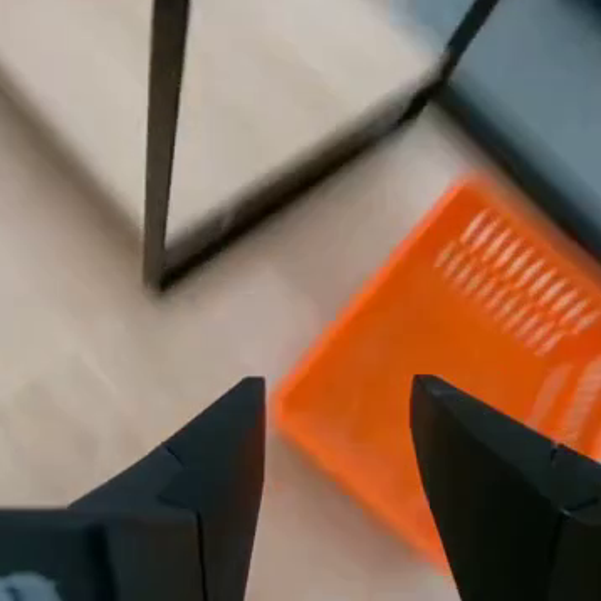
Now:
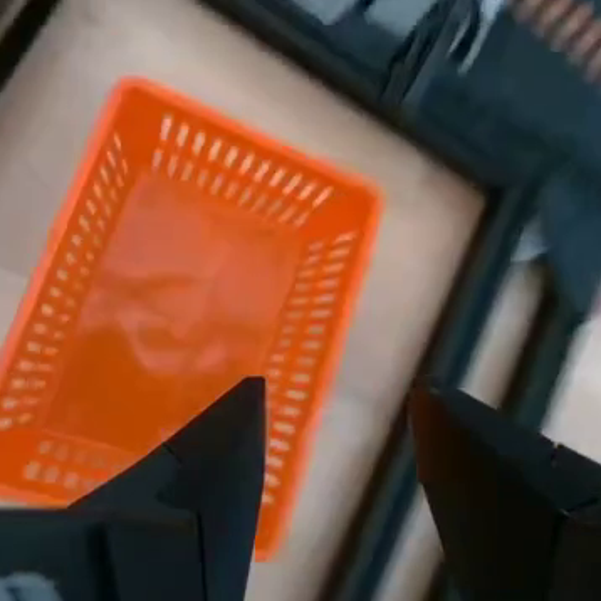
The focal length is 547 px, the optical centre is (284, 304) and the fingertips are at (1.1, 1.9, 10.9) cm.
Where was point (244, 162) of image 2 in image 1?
[527, 270]
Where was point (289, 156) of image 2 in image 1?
[572, 271]
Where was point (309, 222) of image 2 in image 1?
[556, 346]
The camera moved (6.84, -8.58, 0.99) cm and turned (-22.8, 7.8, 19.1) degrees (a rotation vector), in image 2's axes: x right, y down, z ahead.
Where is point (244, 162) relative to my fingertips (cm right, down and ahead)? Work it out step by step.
In image 1: (527, 270)
Lens distortion: small
Without the rotation = (527, 270) rotated by (22.8, -7.8, -19.1) degrees = (405, -32)
Parallax in y = -32 - 162 = -194 px
Pixels from centre = -32 - 304 = -336 px
Depth = (focal length · move down - pixels from centre · move ahead) / parallax = (547 · (-8.58) - (-336) · 0.99) / (-194) = (-4693.26 - (-332.64)) / (-194) = -4360.62 / (-194) = 22.5 cm
Right of the camera = (x - centre x) · depth / focal length = (244 - 284) · 22.5 / 547 = -1.6 cm
Down from the camera = (y - centre y) · depth / focal length = (162 - 304) · 22.5 / 547 = -5.8 cm
Offset = (right, down, depth) - fingertips = (-1.6, -5.8, 22.5) - (1.1, 1.9, 10.9) = (-2.7, -7.7, 11.6) cm
If I closed now, would that point be between the fingertips? no
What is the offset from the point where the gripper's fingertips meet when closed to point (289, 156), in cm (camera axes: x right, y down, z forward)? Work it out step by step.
In image 1: (572, 271)
Lens distortion: small
Without the rotation = (572, 271) rotated by (22.8, -7.8, -19.1) degrees = (451, -46)
Parallax in y = -46 - 156 = -202 px
Pixels from centre = -46 - 304 = -350 px
Depth = (focal length · move down - pixels from centre · move ahead) / parallax = (547 · (-8.58) - (-350) · 0.99) / (-202) = (-4693.26 - (-346.5)) / (-202) = -4346.76 / (-202) = 21.5 cm
Right of the camera = (x - centre x) · depth / focal length = (289 - 284) · 21.5 / 547 = 0.2 cm
Down from the camera = (y - centre y) · depth / focal length = (156 - 304) · 21.5 / 547 = -5.8 cm
Offset = (right, down, depth) - fingertips = (0.2, -5.8, 21.5) - (1.1, 1.9, 10.9) = (-0.9, -7.7, 10.6) cm
If I closed now, would that point be between the fingertips? no
